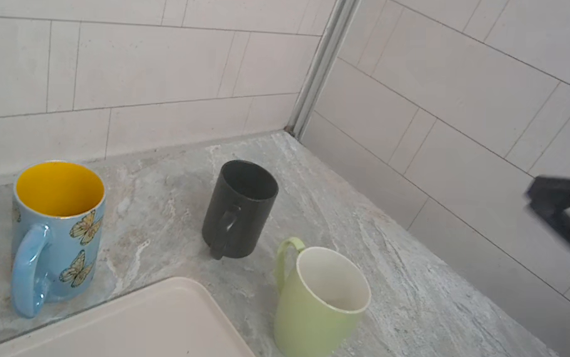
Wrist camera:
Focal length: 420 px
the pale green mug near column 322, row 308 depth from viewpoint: 42 centimeters
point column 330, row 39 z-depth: 89 centimeters
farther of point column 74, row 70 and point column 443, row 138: point column 443, row 138
